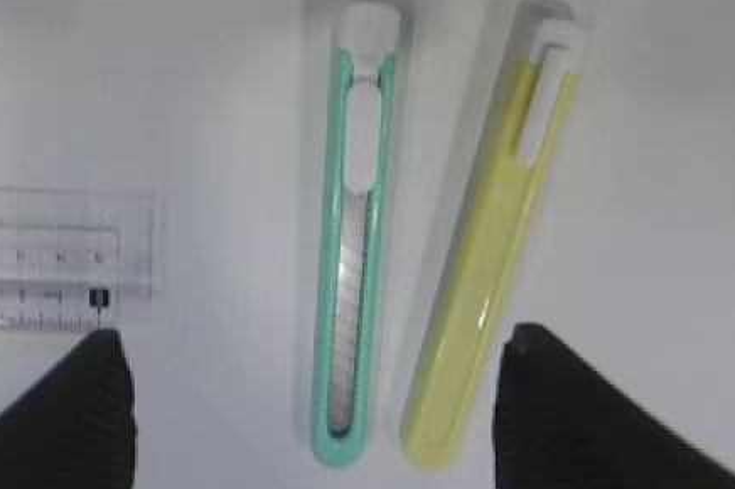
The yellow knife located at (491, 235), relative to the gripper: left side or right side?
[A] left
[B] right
B

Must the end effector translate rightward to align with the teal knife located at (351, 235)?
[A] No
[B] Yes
B

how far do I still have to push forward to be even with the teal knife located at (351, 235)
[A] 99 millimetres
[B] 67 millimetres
A

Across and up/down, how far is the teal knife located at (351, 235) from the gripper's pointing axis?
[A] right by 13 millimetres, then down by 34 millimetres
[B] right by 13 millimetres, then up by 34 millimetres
A

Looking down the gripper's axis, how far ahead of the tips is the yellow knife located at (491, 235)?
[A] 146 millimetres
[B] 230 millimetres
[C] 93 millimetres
C

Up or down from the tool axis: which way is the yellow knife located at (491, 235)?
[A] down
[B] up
A

